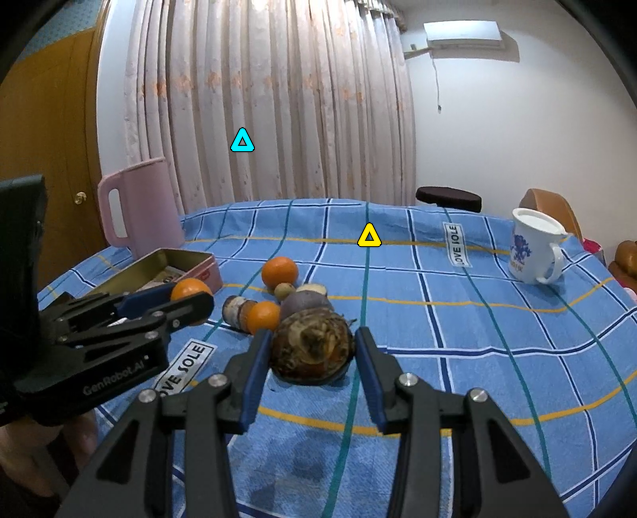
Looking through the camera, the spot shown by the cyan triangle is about 111.7 cm away.
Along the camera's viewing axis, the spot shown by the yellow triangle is 40.9 cm out.
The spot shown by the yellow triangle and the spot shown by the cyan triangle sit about 106.0 cm from each other.
